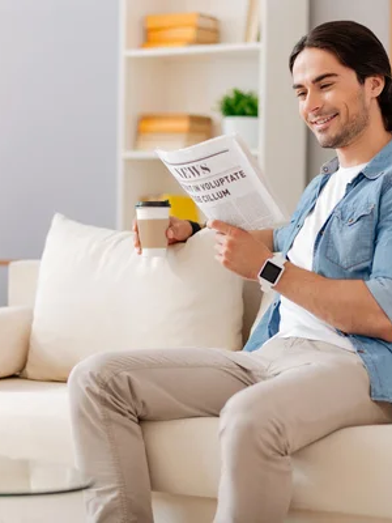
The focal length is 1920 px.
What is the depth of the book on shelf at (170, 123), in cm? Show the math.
Edges: (137, 123), (212, 123)
Real size ≈ 25.8 cm
Apparent size = 212 - 137 = 75 px
Distance from the camera = focal length × real size / apparent size = 1920 × 25.8 / 75 = 660.5 cm
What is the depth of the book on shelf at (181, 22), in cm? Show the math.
Edges: (144, 21), (218, 21)
Real size ≈ 25.5 cm
Apparent size = 218 - 144 = 74 px
Distance from the camera = focal length × real size / apparent size = 1920 × 25.5 / 74 = 661.6 cm
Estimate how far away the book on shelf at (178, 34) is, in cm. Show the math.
Edges: (145, 35), (219, 35)
Real size ≈ 25.4 cm
Apparent size = 219 - 145 = 74 px
Distance from the camera = focal length × real size / apparent size = 1920 × 25.4 / 74 = 659.0 cm
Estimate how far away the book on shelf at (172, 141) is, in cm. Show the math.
Edges: (135, 141), (210, 137)
Real size ≈ 25.5 cm
Apparent size = √((210 - 135)² + (141 - 137)²) = 75 px
Distance from the camera = focal length × real size / apparent size = 1920 × 25.5 / 75 = 652.8 cm
